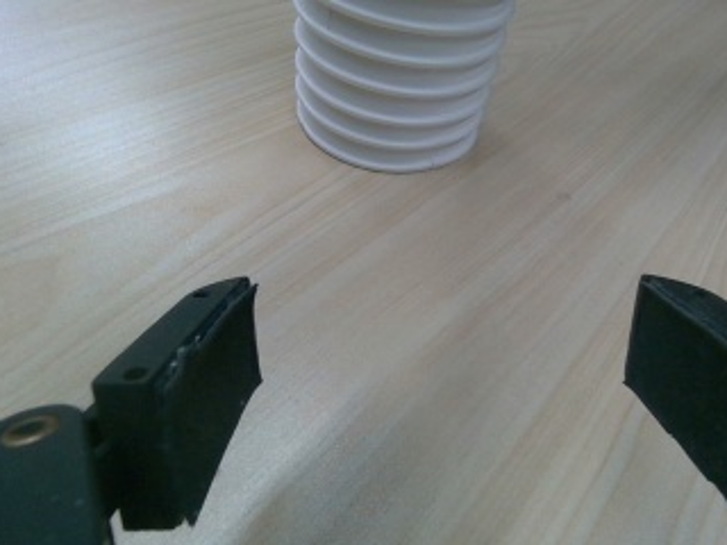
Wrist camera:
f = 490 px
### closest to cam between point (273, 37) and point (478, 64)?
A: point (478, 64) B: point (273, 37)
A: point (478, 64)

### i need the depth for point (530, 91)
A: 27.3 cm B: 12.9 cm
A: 27.3 cm

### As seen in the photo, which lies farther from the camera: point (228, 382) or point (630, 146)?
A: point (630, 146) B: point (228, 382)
A: point (630, 146)

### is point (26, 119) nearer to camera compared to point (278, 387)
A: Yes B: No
B: No

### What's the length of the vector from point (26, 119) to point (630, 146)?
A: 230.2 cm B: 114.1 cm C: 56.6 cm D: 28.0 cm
D: 28.0 cm

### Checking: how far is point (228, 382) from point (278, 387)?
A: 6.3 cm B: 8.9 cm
A: 6.3 cm

